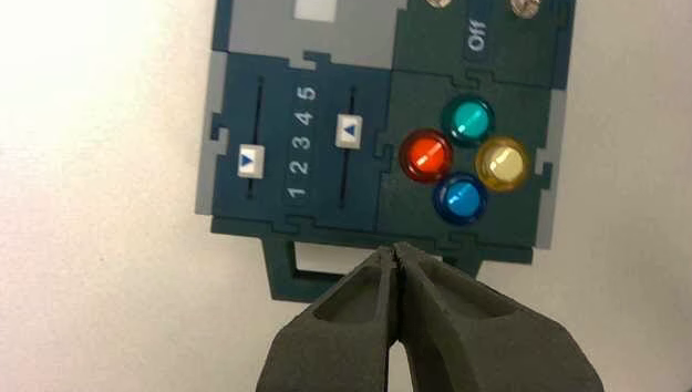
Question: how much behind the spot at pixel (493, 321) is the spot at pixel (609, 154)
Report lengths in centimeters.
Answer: 29.3 cm

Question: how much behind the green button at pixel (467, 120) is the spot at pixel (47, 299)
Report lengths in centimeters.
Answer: 10.7 cm

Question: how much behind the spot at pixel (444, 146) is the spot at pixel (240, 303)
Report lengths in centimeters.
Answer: 10.1 cm

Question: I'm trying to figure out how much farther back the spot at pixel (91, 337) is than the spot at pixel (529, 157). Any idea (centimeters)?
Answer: 9.8 cm

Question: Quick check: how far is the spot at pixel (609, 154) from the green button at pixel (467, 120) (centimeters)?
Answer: 17.1 cm

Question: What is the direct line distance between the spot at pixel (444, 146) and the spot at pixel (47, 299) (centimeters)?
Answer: 33.2 cm

